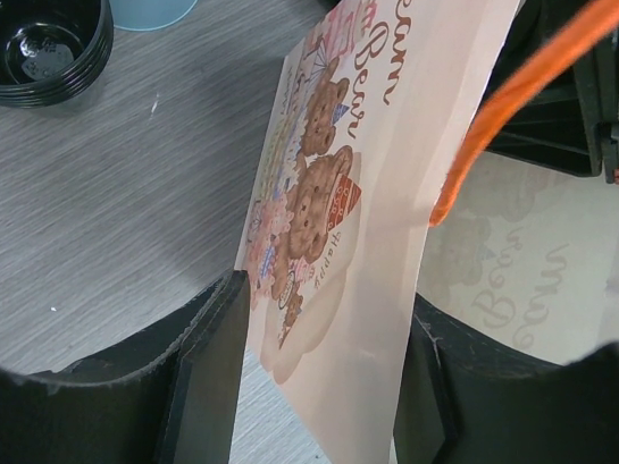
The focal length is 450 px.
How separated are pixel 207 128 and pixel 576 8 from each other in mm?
276

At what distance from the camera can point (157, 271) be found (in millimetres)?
337

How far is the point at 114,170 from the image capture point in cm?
32.5

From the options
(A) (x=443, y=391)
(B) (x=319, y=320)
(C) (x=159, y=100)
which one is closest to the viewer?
(A) (x=443, y=391)

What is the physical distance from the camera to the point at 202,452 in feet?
0.300

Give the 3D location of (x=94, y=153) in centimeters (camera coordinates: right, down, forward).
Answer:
(-15.4, -5.6, 32.1)

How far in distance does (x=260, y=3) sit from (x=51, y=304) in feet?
0.909

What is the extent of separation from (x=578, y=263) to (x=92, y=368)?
0.215 metres

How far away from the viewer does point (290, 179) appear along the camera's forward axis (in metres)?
0.271

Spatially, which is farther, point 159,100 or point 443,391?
point 159,100

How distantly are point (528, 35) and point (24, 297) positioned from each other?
33.5 cm

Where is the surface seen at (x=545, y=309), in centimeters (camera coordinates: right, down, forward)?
(11.8, 3.9, 21.9)

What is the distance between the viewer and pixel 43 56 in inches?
11.37

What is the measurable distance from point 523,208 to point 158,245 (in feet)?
0.822

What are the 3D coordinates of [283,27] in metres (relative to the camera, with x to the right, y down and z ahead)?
(-0.021, -0.168, 0.363)

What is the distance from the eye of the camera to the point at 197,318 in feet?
0.330

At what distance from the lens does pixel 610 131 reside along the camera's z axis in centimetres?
14.5

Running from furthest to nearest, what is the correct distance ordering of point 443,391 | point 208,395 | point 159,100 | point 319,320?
point 159,100 > point 319,320 > point 208,395 > point 443,391

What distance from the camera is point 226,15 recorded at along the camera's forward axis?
0.348m

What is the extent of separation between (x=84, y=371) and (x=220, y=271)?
28.7cm

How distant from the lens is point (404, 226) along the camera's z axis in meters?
0.130

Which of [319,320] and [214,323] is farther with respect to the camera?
[319,320]

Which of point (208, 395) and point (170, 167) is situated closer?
point (208, 395)
